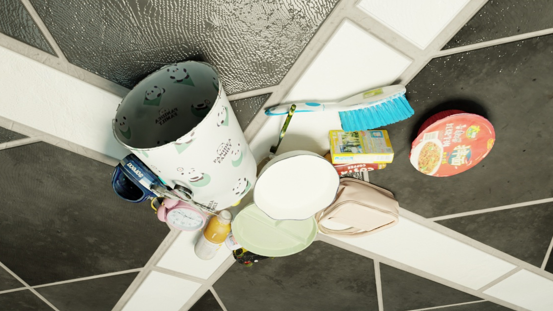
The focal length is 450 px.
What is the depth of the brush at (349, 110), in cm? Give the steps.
Opposite edges: (265, 113), (406, 89)
Actual span across the line of sight ≈ 31.8 cm
Apparent span = √((406 - 265)² + (113 - 89)²) = 143 px
Distance from the camera = focal length × actual span / apparent span = 450 × 31.8 / 143 = 100.1 cm
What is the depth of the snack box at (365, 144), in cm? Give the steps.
Opposite edges: (329, 149), (392, 148)
Actual span across the line of sight ≈ 14.6 cm
Apparent span = √((392 - 329)² + (149 - 148)²) = 63 px
Distance from the camera = focal length × actual span / apparent span = 450 × 14.6 / 63 = 104.3 cm
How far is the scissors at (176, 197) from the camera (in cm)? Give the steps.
Opposite edges: (150, 187), (215, 215)
Actual span across the line of sight ≈ 14.7 cm
Apparent span = √((215 - 150)² + (215 - 187)²) = 71 px
Distance from the camera = focal length × actual span / apparent span = 450 × 14.7 / 71 = 93.2 cm
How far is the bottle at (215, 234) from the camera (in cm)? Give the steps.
Opposite edges: (228, 210), (200, 259)
Actual span across the line of sight ≈ 15.9 cm
Apparent span = √((228 - 200)² + (259 - 210)²) = 56 px
Distance from the camera = focal length × actual span / apparent span = 450 × 15.9 / 56 = 127.8 cm
